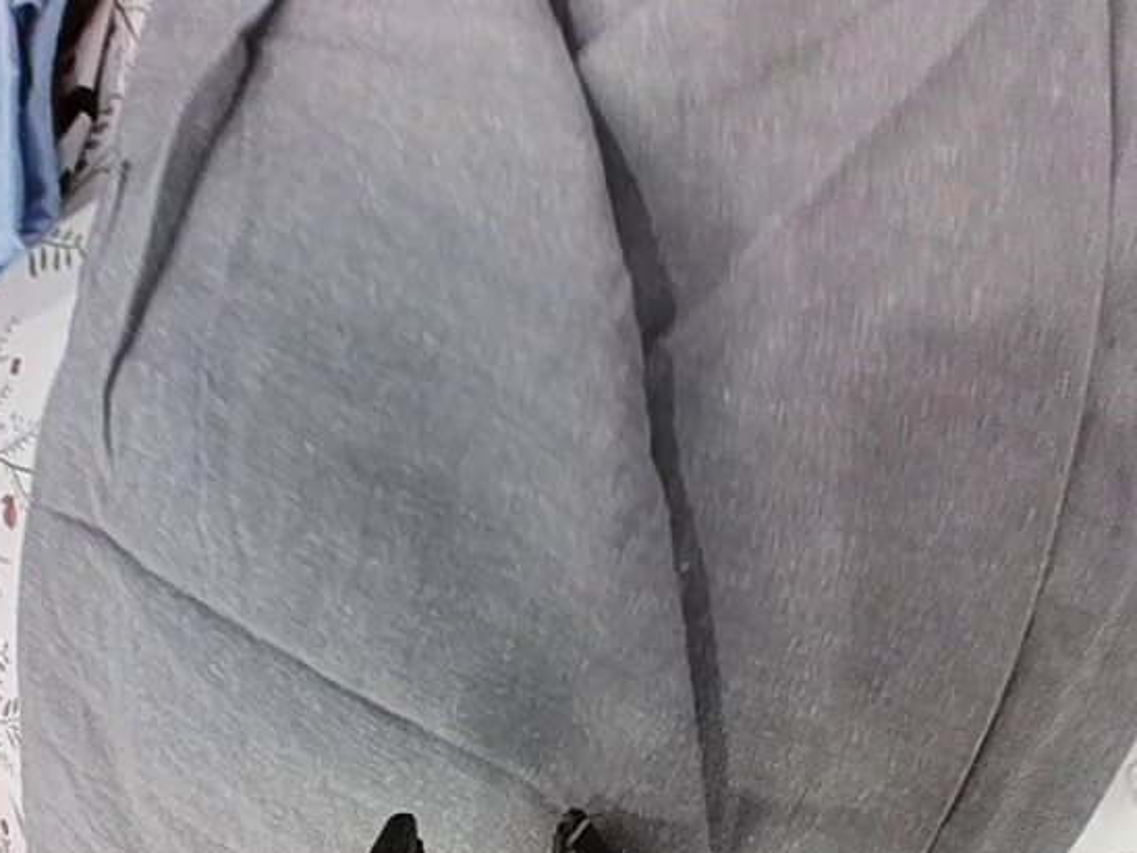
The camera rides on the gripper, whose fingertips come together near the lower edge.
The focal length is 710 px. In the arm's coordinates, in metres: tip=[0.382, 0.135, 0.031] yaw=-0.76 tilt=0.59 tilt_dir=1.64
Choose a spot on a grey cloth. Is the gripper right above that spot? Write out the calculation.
Grey cloth: pixel (594, 393)
Where the gripper would land: (535, 784)
Gap right in the image ~ 0.010 m
Gap up in the image ~ 0.063 m
Image right, in the arm's axes = (cos(yaw), sin(yaw)) = (cos(-0.76), sin(-0.76)) = (0.725, -0.689)
Image up, in the arm's axes = (-sin(yaw), cos(yaw)) = (0.689, 0.725)
Move = gap right * image right + gap up * image up = 0.010 * (0.725, -0.689) + 0.063 * (0.689, 0.725) = (0.051, 0.039) m
New position = tip + move = (0.382, 0.135) + (0.051, 0.039) = (0.433, 0.174) m
Distance to move = sqrt(0.051**2 + 0.039**2) = 0.064 m
Lined up (within 0.02 m)? 0.064 >= 0.02, so no
